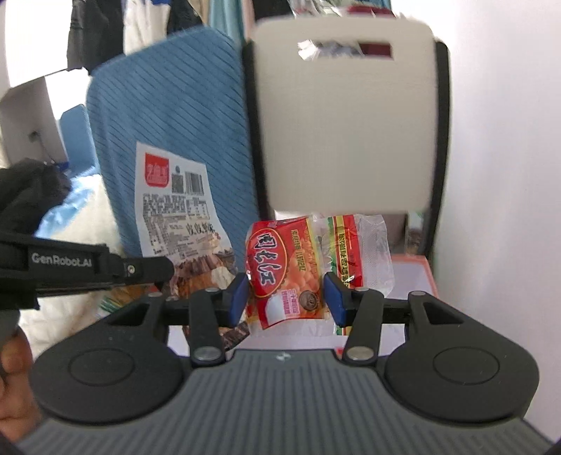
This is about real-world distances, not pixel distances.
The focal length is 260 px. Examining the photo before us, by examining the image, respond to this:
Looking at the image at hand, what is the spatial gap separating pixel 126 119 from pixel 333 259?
45.8 cm

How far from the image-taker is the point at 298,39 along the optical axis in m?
0.322

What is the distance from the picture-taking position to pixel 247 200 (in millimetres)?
422

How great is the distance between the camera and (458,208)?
60.0cm

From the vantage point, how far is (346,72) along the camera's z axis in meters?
0.335

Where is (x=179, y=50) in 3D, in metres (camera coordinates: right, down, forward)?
(-0.167, -0.262, 0.316)

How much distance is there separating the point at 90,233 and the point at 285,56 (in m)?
0.591

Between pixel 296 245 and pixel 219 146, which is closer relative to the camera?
pixel 296 245

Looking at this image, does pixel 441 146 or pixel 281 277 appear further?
pixel 441 146

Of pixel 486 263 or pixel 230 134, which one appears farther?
pixel 486 263

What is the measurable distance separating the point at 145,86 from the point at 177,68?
7.4 centimetres

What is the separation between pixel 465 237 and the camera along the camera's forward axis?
0.554 m

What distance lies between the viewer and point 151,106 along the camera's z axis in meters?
0.370

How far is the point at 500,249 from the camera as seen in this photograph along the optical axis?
386 mm

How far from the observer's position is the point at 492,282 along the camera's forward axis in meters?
0.405

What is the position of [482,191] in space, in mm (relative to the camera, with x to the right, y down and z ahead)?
(443, -63, 465)

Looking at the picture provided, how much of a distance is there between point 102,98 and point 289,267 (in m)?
0.512

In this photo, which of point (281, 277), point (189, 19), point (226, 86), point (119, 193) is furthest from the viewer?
point (189, 19)

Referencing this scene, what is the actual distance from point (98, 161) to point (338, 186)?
49.6 cm

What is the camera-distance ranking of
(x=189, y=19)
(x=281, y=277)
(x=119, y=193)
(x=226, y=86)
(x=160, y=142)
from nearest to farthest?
(x=281, y=277)
(x=226, y=86)
(x=160, y=142)
(x=119, y=193)
(x=189, y=19)

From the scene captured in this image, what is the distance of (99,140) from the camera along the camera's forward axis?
42.0cm

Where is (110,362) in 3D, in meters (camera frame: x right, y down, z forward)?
(-0.043, 0.035, 0.045)

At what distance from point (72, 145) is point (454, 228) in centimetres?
238.6
